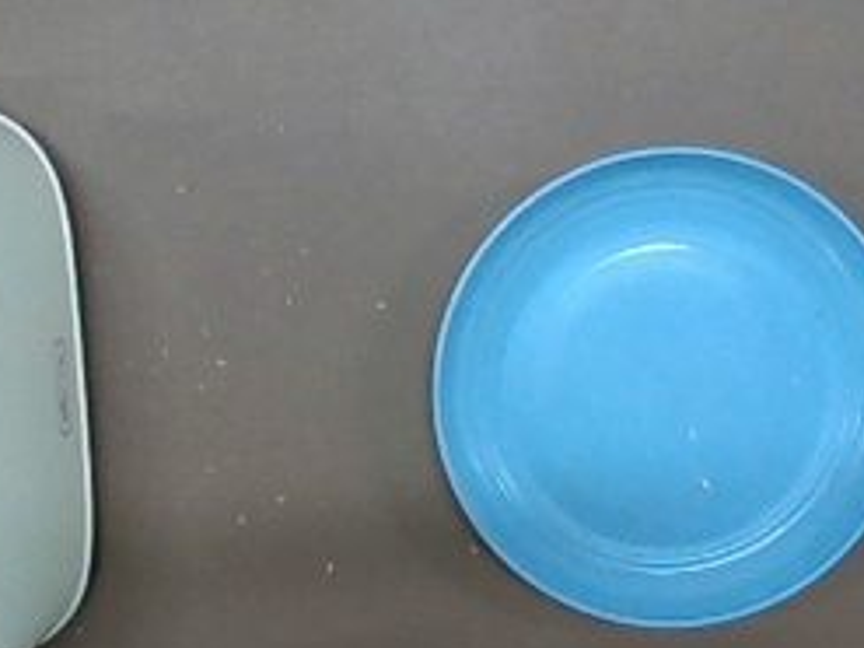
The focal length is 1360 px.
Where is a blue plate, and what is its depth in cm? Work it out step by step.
Position in the image: (673, 352)
Edges: (675, 148), (675, 625)
Span in the image = 625 − 148 = 477 px
Physical span ≈ 19.9 cm
Distance = focal length × physical span ÷ span in the image = 1360 × 19.9 ÷ 477 = 56.7 cm
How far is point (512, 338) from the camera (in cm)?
56.9
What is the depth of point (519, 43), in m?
0.567
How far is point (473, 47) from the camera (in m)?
0.567
